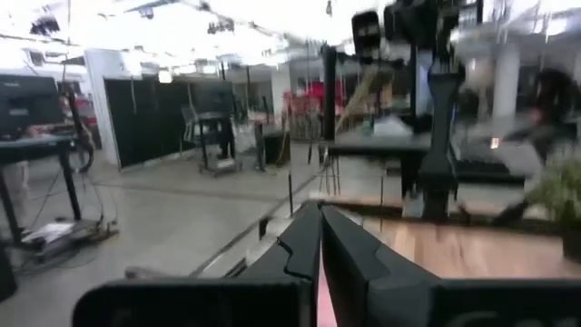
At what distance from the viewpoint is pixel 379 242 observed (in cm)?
7.3

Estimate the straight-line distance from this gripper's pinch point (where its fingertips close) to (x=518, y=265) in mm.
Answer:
629

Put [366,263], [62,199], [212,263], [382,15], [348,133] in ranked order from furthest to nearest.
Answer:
[62,199]
[212,263]
[348,133]
[382,15]
[366,263]

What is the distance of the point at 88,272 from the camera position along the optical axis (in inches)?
84.68

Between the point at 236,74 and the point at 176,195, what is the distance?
231.6 centimetres

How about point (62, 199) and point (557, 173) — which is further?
point (62, 199)

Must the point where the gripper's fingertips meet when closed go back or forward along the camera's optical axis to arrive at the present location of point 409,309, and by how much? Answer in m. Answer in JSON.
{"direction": "back", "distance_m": 0.068}

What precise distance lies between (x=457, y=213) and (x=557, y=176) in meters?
0.237

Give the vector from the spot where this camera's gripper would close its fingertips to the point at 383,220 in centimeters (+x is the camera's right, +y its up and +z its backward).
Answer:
(23.4, -12.6, -68.2)

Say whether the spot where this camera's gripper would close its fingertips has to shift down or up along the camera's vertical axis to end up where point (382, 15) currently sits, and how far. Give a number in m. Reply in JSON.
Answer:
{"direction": "up", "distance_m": 0.254}

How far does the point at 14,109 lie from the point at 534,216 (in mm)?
3372

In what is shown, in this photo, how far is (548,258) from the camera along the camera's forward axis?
0.560 metres

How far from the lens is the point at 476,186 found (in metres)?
0.863

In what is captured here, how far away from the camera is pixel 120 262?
2.235m

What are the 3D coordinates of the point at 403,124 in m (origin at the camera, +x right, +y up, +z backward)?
(0.484, 0.181, -1.286)

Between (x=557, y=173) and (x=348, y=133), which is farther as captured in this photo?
(x=348, y=133)

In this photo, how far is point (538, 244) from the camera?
0.603m

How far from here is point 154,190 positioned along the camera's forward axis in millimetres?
3788

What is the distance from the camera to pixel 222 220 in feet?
8.900

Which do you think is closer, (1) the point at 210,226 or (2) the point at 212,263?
(2) the point at 212,263

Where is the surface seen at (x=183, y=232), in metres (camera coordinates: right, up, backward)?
(-0.957, -0.584, -2.568)

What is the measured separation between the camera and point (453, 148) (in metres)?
0.708

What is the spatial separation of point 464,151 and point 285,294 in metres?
1.210

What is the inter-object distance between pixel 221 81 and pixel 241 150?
1.179 m

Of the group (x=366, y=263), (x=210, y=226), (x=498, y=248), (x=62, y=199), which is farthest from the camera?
(x=62, y=199)

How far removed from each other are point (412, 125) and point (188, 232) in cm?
207.8

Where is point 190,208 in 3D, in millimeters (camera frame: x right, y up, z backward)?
(-1076, -441, -3071)
